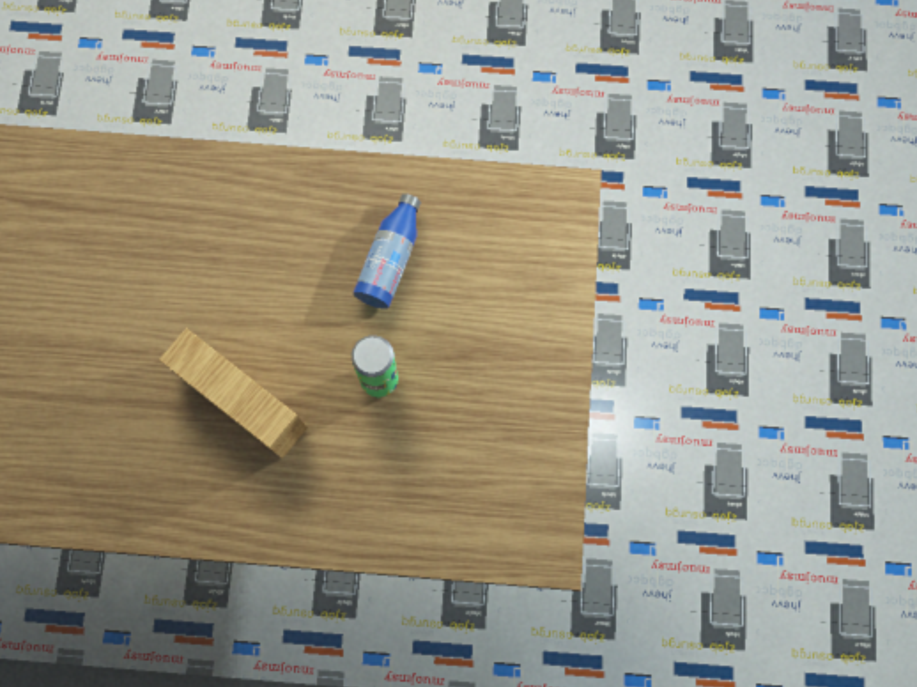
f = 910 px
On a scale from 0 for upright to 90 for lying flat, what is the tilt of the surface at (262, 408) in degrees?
~90°
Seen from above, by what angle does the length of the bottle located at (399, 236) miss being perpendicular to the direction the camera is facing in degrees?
~70°
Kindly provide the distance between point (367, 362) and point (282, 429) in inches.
~5 inches
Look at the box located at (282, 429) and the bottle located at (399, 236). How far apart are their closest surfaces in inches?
~7 inches
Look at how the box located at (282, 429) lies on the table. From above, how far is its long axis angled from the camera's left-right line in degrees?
~38°
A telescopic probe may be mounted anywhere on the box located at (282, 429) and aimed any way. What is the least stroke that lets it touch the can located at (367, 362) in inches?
~4 inches
